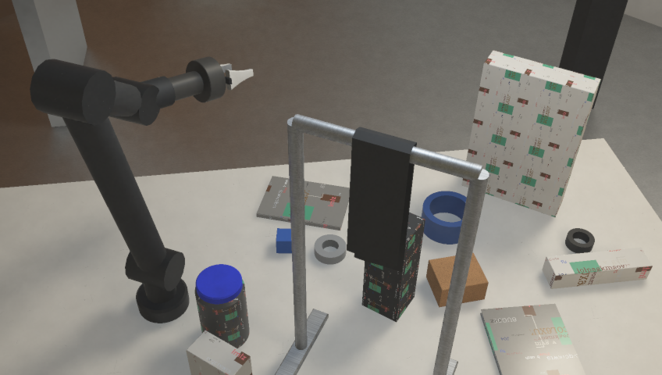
In this picture, how far from the camera is the book at (318, 203), in metres? Answer in a sentence.
=> That's 1.45 meters.
How far is the box at (596, 268) from where the picture was taken, in metres? Answer in a sentence.
=> That's 1.28 meters.
The surface at (271, 185) and the surface at (184, 287): which of them is farther from the lens? Answer in a sentence.
=> I think the surface at (271, 185).
Quick check: how far is the box at (596, 268) from the surface at (491, 117), in metres? Tell me briefly.
=> Somewhere around 0.34 meters.
Tell me which of the surface at (469, 202) and the surface at (547, 5) sits nearer to the lens. Answer in a sentence.
=> That's the surface at (469, 202).
